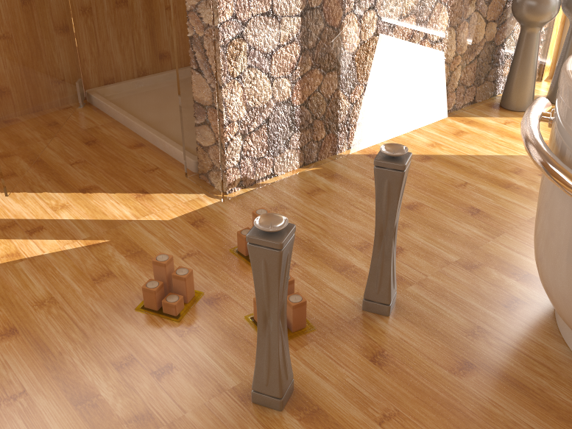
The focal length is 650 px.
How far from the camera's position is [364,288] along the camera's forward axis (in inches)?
74.1

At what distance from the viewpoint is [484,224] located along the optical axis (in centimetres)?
219

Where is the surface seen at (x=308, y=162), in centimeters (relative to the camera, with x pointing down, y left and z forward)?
(-20, -9, 252)

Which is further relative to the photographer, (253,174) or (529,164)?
(529,164)

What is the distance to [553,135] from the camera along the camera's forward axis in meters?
1.45

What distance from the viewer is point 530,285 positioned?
1897 millimetres

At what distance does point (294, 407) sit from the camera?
58.9 inches

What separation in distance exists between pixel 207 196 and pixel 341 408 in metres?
1.07

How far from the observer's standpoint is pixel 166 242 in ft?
6.84

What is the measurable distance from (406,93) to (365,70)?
0.97 feet

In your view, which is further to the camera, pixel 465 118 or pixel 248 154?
pixel 465 118

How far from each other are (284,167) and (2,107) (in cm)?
101

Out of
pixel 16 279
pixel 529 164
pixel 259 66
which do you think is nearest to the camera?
pixel 16 279

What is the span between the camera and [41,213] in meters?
2.24

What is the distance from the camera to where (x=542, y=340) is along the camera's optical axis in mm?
1694

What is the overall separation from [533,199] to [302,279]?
0.96 metres

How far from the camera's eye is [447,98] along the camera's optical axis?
2.93 metres

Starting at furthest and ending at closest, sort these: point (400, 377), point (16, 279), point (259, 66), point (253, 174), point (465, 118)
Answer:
point (465, 118)
point (253, 174)
point (259, 66)
point (16, 279)
point (400, 377)

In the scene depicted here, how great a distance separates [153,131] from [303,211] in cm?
84

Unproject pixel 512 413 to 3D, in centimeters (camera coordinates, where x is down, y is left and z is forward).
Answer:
(45, -51, 148)

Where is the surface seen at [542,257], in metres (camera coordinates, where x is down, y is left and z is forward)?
(0.10, -0.60, 1.54)

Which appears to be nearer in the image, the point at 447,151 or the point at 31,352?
the point at 31,352

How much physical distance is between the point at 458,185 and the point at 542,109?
89 centimetres
